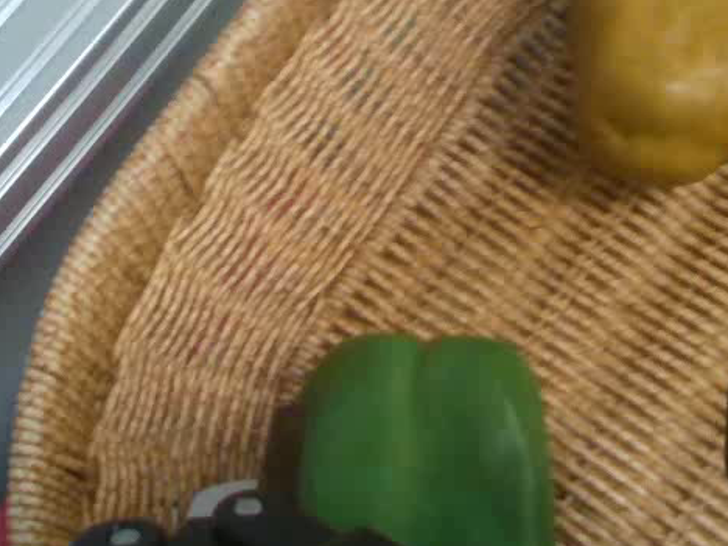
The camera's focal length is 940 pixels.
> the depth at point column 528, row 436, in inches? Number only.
8.4
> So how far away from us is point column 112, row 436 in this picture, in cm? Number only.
24.6
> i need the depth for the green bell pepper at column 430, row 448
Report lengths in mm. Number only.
212
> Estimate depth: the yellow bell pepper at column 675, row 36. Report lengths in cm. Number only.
24.5
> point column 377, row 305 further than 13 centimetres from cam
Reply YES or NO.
YES
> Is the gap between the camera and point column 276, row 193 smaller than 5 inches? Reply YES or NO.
NO
